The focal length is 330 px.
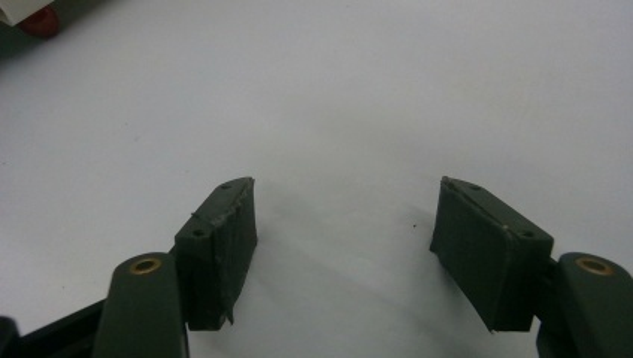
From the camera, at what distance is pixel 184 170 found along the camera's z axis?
4.72 inches

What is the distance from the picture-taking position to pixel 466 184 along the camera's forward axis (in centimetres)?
8.6

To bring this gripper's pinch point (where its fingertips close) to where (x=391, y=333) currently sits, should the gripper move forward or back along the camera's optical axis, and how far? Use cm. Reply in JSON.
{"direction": "back", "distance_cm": 1.9}

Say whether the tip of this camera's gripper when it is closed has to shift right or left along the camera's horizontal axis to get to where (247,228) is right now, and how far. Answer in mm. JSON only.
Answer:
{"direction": "left", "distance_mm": 27}

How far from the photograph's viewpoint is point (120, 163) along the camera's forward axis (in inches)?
4.78

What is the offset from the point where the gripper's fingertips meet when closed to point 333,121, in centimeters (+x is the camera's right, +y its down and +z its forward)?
(-0.2, -3.0, 1.9)

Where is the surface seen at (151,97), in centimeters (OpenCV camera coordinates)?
(-7.0, -3.5, 13.8)

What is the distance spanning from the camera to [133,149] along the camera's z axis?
0.409ft

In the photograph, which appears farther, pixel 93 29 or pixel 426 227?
pixel 93 29

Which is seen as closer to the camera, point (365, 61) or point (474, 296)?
point (474, 296)

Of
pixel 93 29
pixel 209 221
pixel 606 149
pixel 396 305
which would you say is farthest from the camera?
pixel 93 29

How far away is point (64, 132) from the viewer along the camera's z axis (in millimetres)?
129

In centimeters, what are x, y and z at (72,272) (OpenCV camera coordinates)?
(-7.7, 3.0, 10.2)

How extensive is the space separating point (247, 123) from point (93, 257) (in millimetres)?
70

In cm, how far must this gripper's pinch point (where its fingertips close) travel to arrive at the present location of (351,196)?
0.4

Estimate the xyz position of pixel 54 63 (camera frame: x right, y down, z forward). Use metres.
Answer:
(-0.121, -0.053, 0.149)

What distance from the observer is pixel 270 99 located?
5.41 inches

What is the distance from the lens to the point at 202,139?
0.416 feet

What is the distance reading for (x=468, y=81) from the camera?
0.468 ft

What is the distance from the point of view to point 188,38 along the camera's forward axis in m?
0.157

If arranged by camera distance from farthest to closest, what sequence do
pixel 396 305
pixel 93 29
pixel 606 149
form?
pixel 93 29 → pixel 606 149 → pixel 396 305

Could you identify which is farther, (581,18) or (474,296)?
(581,18)

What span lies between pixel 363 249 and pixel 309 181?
3.1 centimetres

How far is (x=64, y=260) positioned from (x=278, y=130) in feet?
0.275

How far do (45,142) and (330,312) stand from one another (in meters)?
0.127

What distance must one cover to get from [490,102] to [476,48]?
3.4 centimetres
